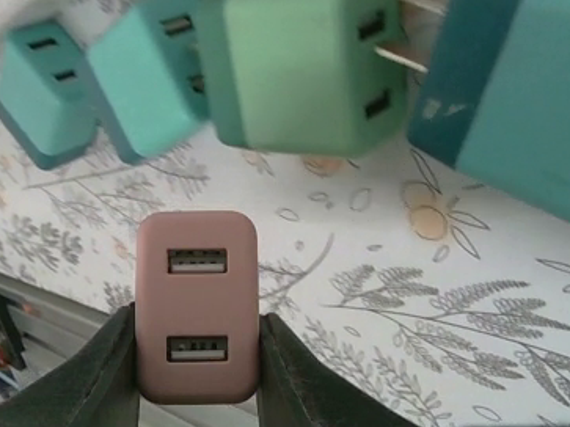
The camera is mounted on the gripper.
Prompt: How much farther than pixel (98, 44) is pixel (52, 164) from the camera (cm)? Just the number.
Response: 6.4

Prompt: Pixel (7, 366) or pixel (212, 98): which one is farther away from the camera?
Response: pixel (7, 366)

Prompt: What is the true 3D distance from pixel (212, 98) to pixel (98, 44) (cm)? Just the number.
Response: 5.2

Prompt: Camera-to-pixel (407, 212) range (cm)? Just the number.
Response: 17.5

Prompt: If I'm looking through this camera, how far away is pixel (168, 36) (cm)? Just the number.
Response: 17.8

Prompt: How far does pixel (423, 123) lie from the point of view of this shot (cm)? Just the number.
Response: 12.9

